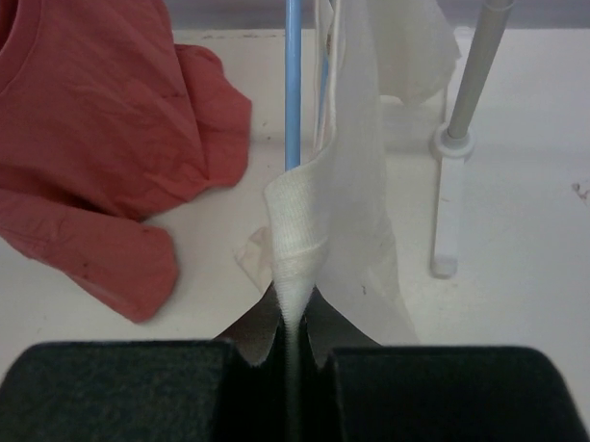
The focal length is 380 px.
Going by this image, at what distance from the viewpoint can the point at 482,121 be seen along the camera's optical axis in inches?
21.30

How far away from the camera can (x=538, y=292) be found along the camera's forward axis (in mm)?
466

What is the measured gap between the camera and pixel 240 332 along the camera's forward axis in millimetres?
88

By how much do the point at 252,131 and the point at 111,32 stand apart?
0.788 ft

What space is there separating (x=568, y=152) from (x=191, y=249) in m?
0.546

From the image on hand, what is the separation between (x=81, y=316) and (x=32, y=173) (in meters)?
0.281

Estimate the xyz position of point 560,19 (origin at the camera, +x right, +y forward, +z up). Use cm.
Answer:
(40.6, 57.3, 30.8)

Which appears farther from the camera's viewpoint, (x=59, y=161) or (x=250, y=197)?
(x=250, y=197)

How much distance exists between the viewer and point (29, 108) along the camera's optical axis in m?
0.351

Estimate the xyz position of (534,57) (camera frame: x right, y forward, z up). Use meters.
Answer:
(0.356, 0.556, 0.243)

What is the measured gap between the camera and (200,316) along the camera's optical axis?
53.0cm

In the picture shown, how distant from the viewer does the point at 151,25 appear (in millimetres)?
456

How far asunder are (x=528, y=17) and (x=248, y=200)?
20.32 inches

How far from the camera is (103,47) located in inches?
16.10

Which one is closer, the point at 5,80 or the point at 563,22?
the point at 5,80

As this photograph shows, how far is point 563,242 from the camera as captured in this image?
477mm

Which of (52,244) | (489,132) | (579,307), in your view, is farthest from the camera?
(489,132)
